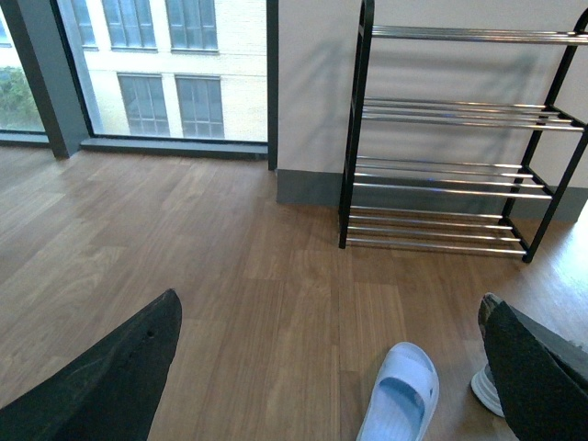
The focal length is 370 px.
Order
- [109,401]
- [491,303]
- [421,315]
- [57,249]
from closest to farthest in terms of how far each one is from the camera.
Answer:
[109,401], [491,303], [421,315], [57,249]

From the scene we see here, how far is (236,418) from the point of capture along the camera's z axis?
57.7 centimetres

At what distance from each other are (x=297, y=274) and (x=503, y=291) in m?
0.475

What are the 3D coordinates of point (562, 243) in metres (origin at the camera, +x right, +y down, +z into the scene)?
(0.741, 0.051, 0.998)

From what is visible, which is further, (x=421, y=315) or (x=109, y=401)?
(x=421, y=315)

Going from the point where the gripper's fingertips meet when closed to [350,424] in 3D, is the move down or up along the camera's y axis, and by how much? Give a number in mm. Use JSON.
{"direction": "down", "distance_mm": 293}

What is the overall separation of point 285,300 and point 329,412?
0.258m

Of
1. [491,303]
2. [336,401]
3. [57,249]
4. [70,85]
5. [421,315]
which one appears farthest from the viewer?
[70,85]

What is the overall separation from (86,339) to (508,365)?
0.792 m

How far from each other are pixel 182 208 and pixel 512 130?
3.209ft

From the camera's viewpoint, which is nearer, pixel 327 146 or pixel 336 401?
pixel 336 401

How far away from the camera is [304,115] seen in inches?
40.56

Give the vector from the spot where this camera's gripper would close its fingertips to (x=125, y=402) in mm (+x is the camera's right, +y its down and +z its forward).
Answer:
(-43, 14, -28)

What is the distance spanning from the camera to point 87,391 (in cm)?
6.3

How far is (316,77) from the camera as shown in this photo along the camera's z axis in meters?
0.966

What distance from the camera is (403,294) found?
812 mm

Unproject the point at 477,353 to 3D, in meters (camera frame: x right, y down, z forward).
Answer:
(0.346, 0.241, 0.685)

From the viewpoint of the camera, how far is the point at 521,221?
1132 millimetres

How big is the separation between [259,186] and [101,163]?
0.676m

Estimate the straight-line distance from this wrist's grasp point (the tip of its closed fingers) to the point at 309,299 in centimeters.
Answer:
71.2

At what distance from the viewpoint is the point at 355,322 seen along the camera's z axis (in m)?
0.745

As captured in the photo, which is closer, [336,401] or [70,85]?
[336,401]

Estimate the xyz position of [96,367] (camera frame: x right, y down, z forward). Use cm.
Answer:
(-3.7, 2.7, 6.8)

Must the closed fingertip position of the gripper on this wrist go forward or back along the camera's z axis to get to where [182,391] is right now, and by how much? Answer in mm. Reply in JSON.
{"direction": "forward", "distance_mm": 515}

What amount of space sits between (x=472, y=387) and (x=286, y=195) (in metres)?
0.746

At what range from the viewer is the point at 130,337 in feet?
0.253

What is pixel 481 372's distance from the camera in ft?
2.112
